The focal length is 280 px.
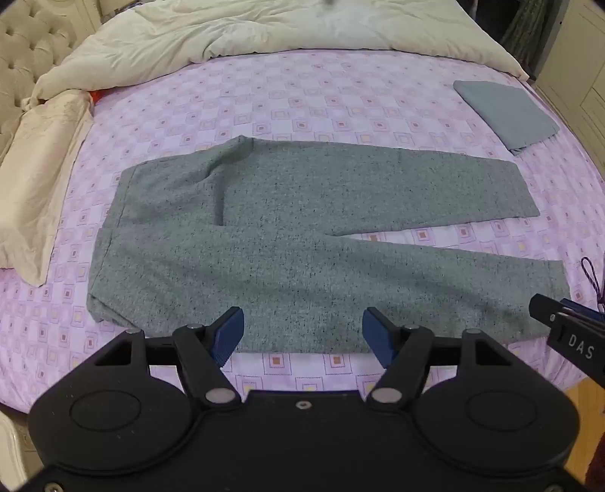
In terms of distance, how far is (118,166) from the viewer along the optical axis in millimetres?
514

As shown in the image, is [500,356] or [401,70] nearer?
[500,356]

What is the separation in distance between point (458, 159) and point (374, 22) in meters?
0.517

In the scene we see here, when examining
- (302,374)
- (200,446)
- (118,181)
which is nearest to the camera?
(200,446)

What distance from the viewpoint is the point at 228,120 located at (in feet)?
1.773

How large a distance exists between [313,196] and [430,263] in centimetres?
20.5

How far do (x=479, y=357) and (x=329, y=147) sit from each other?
46.2 cm

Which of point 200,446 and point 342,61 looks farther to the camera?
point 342,61

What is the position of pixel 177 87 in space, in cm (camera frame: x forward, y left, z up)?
(62.7, 34.9, 46.8)

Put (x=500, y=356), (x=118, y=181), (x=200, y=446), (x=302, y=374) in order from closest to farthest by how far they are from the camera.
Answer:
1. (x=200, y=446)
2. (x=500, y=356)
3. (x=302, y=374)
4. (x=118, y=181)

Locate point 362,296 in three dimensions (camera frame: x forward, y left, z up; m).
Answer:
(0.366, -0.075, -0.050)

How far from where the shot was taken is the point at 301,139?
0.497 m

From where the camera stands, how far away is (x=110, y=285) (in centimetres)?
37.1

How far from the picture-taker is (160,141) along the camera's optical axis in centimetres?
53.3

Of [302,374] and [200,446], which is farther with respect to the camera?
[302,374]

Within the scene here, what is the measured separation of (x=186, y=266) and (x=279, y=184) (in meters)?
0.197

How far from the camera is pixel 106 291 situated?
1.192 ft

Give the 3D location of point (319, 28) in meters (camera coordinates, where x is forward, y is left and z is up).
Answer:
(0.606, -0.042, 0.640)

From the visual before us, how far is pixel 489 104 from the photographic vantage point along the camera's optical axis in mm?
525

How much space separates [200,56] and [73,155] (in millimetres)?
467

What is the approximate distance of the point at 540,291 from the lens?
35.2 cm

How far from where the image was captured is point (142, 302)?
362 mm

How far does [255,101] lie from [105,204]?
388 millimetres
